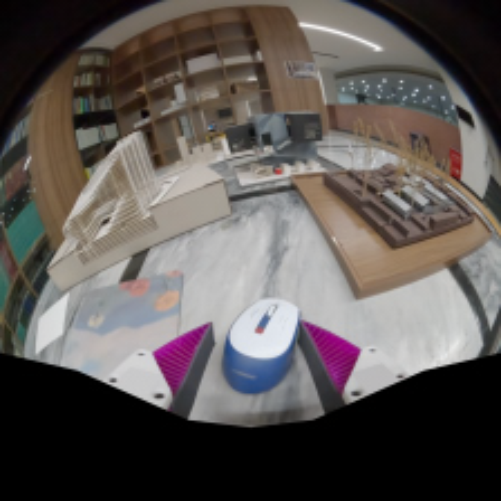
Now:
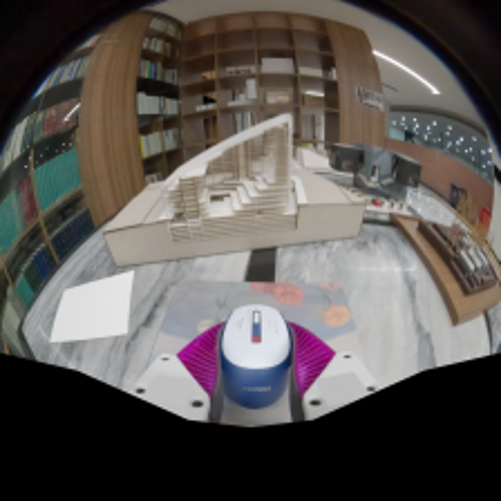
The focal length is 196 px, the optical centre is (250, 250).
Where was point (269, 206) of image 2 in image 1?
[128, 217]
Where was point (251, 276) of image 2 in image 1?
[123, 278]
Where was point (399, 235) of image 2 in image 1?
[292, 198]
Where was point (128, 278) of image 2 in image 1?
[65, 298]
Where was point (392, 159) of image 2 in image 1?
[284, 120]
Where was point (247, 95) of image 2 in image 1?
[177, 100]
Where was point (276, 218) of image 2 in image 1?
[137, 224]
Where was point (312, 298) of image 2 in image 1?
[154, 288]
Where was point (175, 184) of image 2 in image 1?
[69, 224]
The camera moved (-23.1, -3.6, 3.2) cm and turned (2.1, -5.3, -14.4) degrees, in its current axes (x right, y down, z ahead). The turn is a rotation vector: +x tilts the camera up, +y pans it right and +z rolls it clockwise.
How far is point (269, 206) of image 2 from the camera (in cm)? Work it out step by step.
In image 1: (128, 217)
Lens distortion: too large to triangulate
Depth ≈ 33.7 cm
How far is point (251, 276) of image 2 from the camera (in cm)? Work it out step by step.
In image 1: (123, 278)
Lens distortion: too large to triangulate
Depth ≈ 31.8 cm
